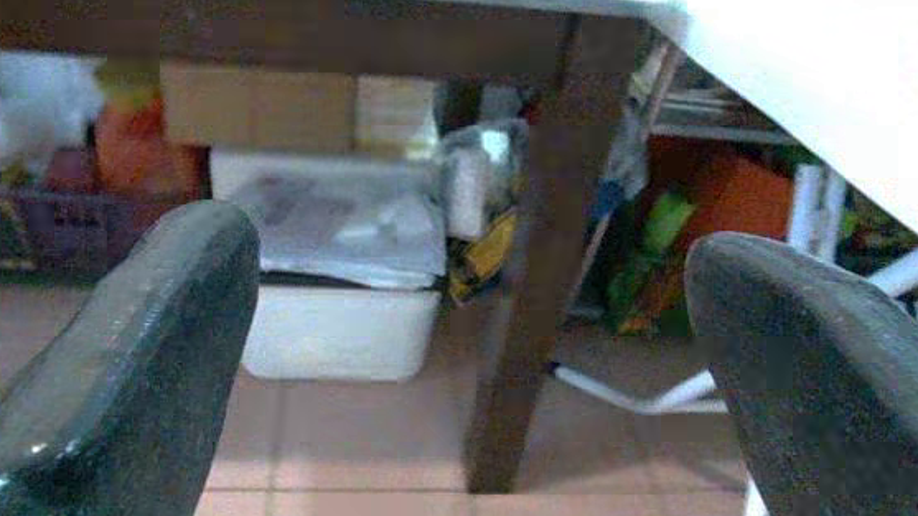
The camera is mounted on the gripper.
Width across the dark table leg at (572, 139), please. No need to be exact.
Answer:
70 millimetres
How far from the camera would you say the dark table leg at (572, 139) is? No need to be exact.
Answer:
635 millimetres
